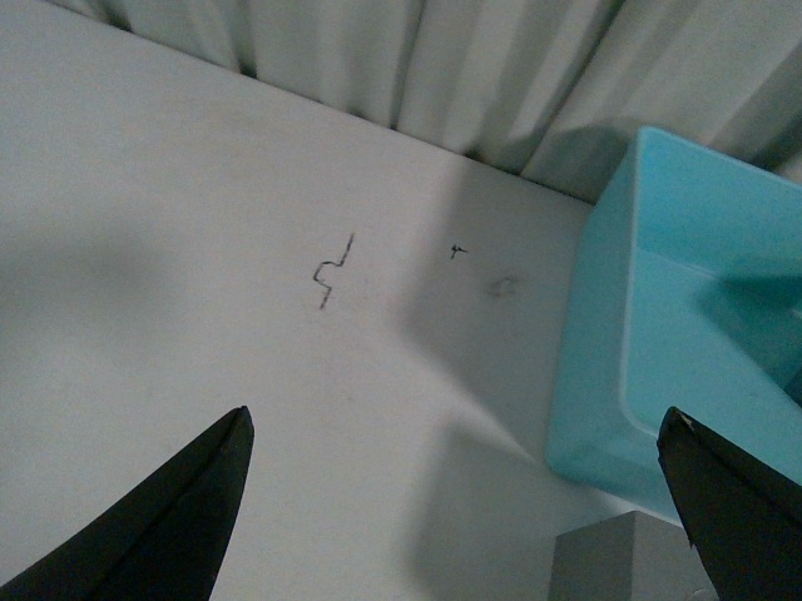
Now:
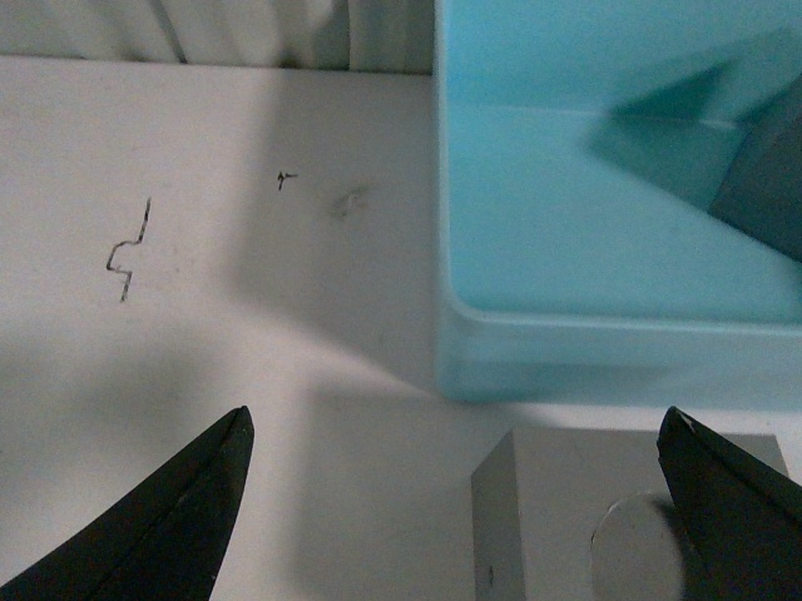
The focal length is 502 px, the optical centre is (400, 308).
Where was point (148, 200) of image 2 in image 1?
[352, 235]
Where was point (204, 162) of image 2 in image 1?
[399, 216]
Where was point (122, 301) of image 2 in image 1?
[321, 308]
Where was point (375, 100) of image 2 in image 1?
[537, 209]
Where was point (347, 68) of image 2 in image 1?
[518, 174]
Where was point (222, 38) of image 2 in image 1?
[436, 123]
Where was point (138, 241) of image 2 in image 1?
[340, 264]
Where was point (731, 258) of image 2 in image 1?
[795, 434]
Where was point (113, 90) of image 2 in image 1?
[339, 135]
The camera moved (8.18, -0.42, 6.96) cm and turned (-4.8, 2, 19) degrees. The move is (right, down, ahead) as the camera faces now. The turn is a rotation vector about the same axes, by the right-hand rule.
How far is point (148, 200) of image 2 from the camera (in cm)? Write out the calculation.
Match in image 1: (352, 235)
Lens distortion: small
With the camera's turn undone = (352, 235) rotated by (4.8, -2, -19) degrees = (305, 215)
Shift in x = 305 - 148 = 157 px
Pixels from centre = 305 - 400 = -95 px
Depth = (focal length * move right - pixels from centre * move ahead) / shift = (502 * 8.18 - (-95) * 6.96) / 157 = (4106.36 - (-661.2)) / 157 = 4767.56 / 157 = 30.4 cm
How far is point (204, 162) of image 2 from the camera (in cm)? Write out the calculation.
Match in image 1: (399, 216)
Lens distortion: small
With the camera's turn undone = (399, 216) rotated by (4.8, -2, -19) degrees = (344, 181)
Shift in x = 344 - 204 = 140 px
Pixels from centre = 344 - 400 = -56 px
Depth = (focal length * move right - pixels from centre * move ahead) / shift = (502 * 8.18 - (-56) * 6.96) / 140 = (4106.36 - (-389.76)) / 140 = 4496.12 / 140 = 32.1 cm
